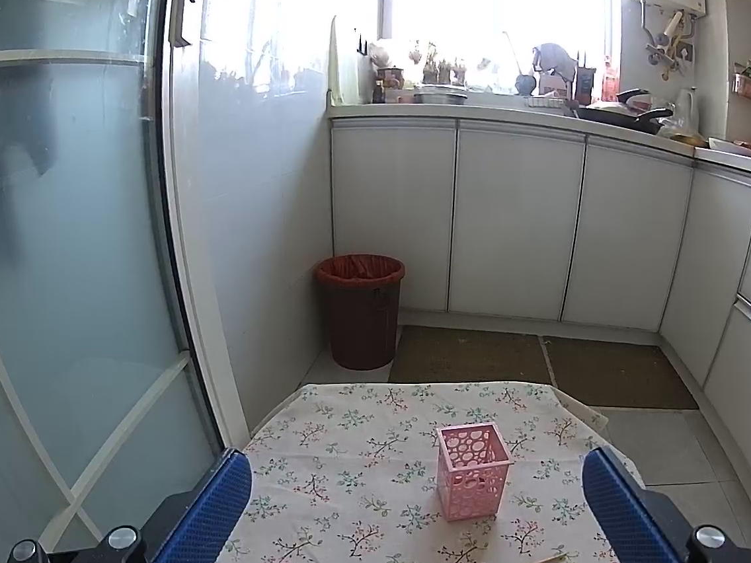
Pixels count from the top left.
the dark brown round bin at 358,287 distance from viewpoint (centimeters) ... 109.2
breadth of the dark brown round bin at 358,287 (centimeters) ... 22.4
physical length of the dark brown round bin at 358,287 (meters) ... 0.370
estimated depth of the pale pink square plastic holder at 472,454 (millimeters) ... 508
